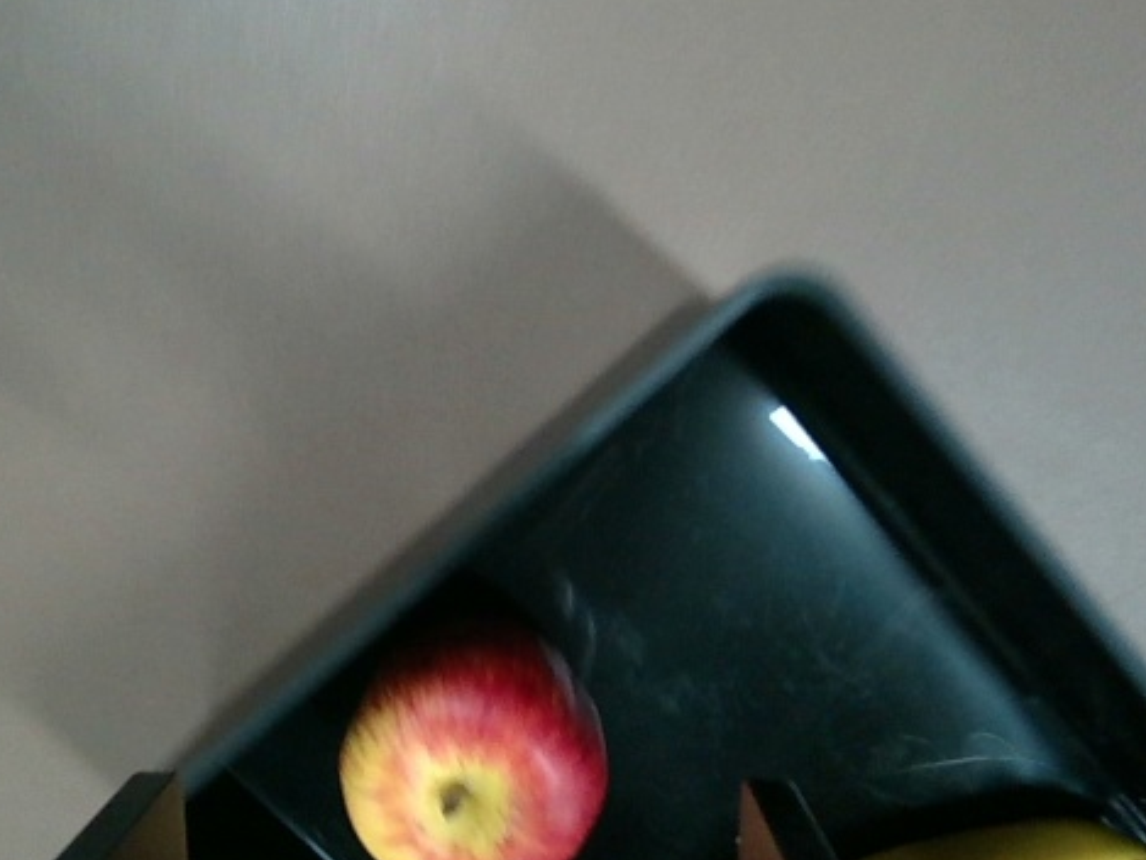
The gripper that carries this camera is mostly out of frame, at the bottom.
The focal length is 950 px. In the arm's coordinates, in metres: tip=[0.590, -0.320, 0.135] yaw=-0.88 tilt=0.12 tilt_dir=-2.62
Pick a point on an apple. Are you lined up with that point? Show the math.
Apple: pixel (472, 756)
Where the gripper would land: (488, 635)
Offset right in the image ≈ -0.004 m
Offset up in the image ≈ -0.025 m
Image right, in the arm's axes = (cos(yaw), sin(yaw)) = (cos(-0.88), sin(-0.88)) = (0.637, -0.771)
Image up, in the arm's axes = (-sin(yaw), cos(yaw)) = (0.771, 0.637)
Move = offset right * image right + offset up * image up = -0.004 * (0.637, -0.771) + (-0.025) * (0.771, 0.637) = (-0.022, -0.013) m
Goal = tip + move = (0.590, -0.320) + (-0.022, -0.013) = (0.568, -0.333) m
Length of the move = sqrt((-0.022)^2 + (-0.013)^2) = 0.026 m
Lined up (within 0.02 m)? 0.026 >= 0.02, so no
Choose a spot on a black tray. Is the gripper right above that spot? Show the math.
Black tray: pixel (783, 582)
Where the gripper would land: (488, 635)
Offset right in the image ≈ 0.089 m
Offset up in the image ≈ -0.002 m
Image right, in the arm's axes = (cos(yaw), sin(yaw)) = (cos(-0.88), sin(-0.88)) = (0.637, -0.771)
Image up, in the arm's axes = (-sin(yaw), cos(yaw)) = (0.771, 0.637)
Move = offset right * image right + offset up * image up = 0.089 * (0.637, -0.771) + (-0.002) * (0.771, 0.637) = (0.055, -0.070) m
Goal = tip + move = (0.590, -0.320) + (0.055, -0.070) = (0.645, -0.390) m
Length of the move = sqrt(0.055^2 + (-0.070)^2) = 0.089 m
Lined up (within 0.02 m)? 0.089 >= 0.02, so no
